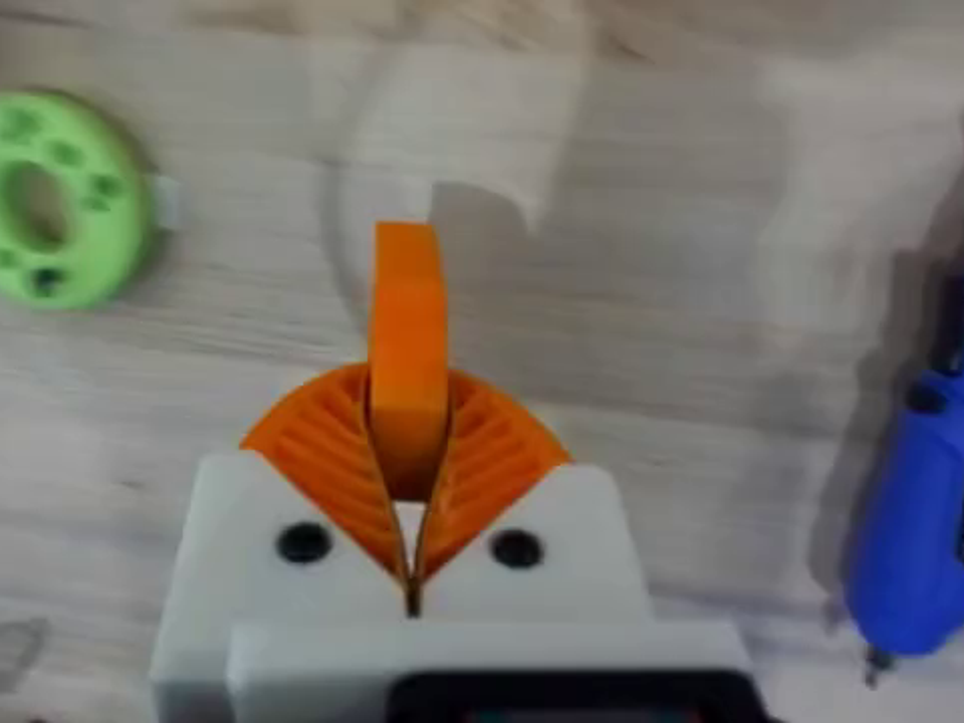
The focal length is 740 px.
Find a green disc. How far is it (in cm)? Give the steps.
Pixel: (29, 131)
Opposite edges: (45, 93), (45, 306)
Apparent span = 306 − 93 = 213 px
Actual span ≈ 8.8 cm
Depth = focal length × actual span / apparent span = 740 × 8.8 / 213 = 30.6 cm
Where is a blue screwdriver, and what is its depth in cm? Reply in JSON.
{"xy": [934, 535], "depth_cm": 27.2}
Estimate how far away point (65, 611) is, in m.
0.41
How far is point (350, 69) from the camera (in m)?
0.28
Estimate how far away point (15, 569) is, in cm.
40.1
